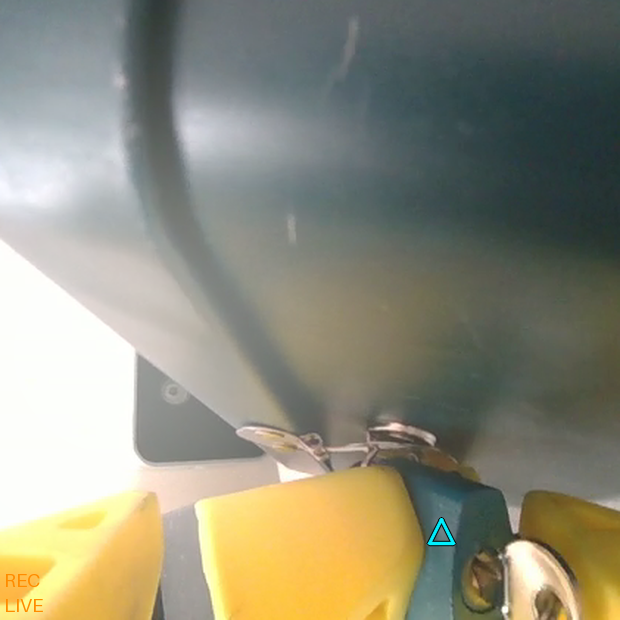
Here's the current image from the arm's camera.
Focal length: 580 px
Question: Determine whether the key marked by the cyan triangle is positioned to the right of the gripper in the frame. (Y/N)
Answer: Y

